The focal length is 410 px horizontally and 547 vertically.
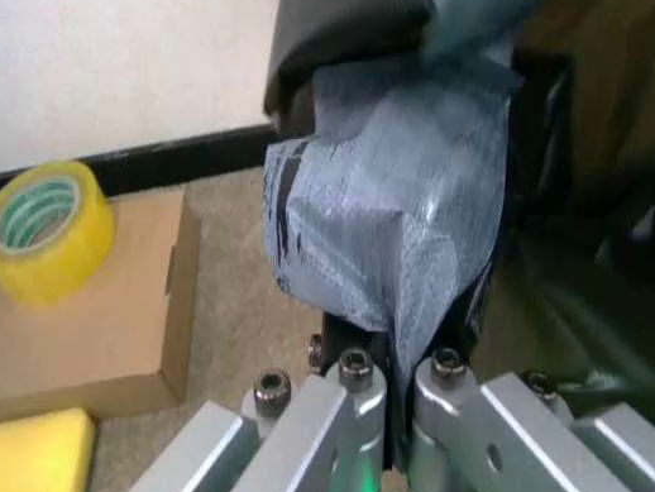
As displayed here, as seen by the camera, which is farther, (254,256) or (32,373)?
(254,256)

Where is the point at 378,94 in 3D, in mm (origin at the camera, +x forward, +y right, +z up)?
(109, 14, 30)

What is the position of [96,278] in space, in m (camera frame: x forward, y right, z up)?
(0.448, -0.248, -0.027)

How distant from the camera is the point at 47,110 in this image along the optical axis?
19.91 inches

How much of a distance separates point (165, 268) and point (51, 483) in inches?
6.95

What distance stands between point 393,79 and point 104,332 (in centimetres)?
39.9

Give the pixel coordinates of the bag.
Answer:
[392, 230]

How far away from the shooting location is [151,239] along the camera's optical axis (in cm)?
47.4

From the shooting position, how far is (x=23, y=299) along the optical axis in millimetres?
430

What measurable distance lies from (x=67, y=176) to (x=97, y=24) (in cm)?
13.0

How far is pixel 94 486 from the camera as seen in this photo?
385 millimetres

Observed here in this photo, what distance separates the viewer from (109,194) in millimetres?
596

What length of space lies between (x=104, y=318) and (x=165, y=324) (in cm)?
6.4

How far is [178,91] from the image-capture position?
51.7 cm

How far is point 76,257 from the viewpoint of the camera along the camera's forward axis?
1.430 feet

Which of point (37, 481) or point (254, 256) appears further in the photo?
point (254, 256)

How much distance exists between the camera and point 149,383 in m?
0.396
